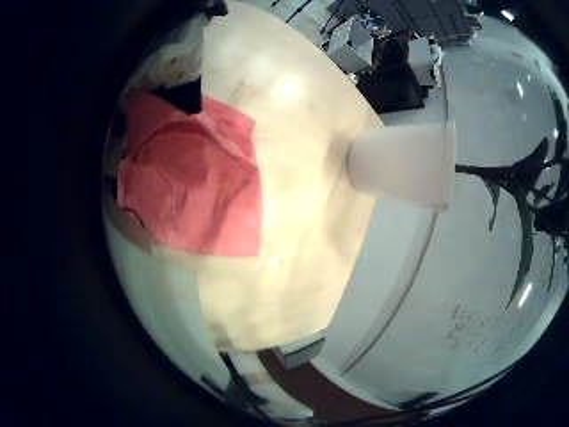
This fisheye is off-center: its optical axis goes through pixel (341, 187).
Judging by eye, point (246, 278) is 0.171m from the camera.
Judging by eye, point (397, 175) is 0.220m from the camera.
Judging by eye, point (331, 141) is 0.259m from the camera.
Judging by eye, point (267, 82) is 0.152m from the camera.
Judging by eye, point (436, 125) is 0.184m from the camera.
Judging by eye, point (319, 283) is 0.298m from the camera.
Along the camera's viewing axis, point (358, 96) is 0.290m out.
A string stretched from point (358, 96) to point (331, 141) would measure 0.150m.
